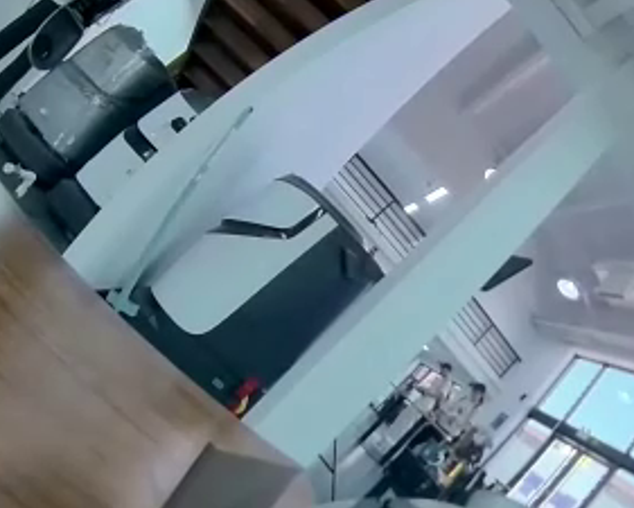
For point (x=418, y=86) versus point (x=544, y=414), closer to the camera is point (x=418, y=86).
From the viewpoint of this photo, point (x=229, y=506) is 0.15 meters away.
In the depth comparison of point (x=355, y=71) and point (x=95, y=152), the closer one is point (x=355, y=71).
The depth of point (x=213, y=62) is 2.72 meters.
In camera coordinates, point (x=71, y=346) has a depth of 0.36 meters.
